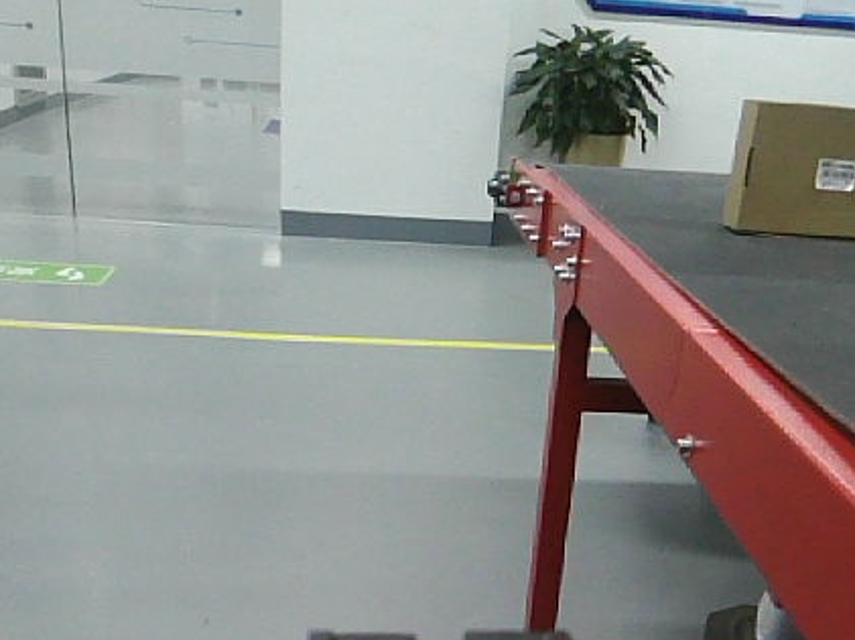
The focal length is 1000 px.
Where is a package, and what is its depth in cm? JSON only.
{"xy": [841, 171], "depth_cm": 117.8}
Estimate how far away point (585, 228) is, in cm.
122.6
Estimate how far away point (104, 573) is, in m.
1.770
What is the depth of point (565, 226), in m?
1.277
